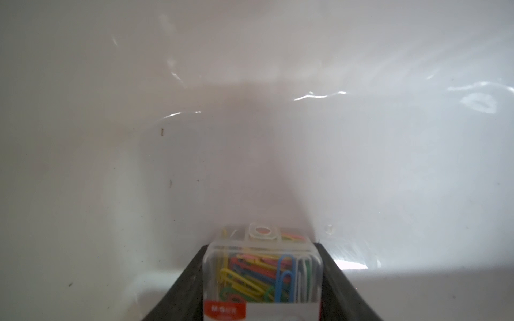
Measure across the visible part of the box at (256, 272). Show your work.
Actual size ~ 4.7 cm
Opposite edges: (203, 272), (322, 272)
Apparent size = 322 - 203 = 119 px
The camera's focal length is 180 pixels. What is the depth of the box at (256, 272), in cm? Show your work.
Depth = focal length * actual size / apparent size = 180 * 4.7 / 119 = 7.1 cm
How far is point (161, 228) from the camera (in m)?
0.096
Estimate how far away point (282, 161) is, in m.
0.090
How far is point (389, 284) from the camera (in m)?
0.097
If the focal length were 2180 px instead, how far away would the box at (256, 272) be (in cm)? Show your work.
Depth = focal length * actual size / apparent size = 2180 * 4.7 / 119 = 86.1 cm
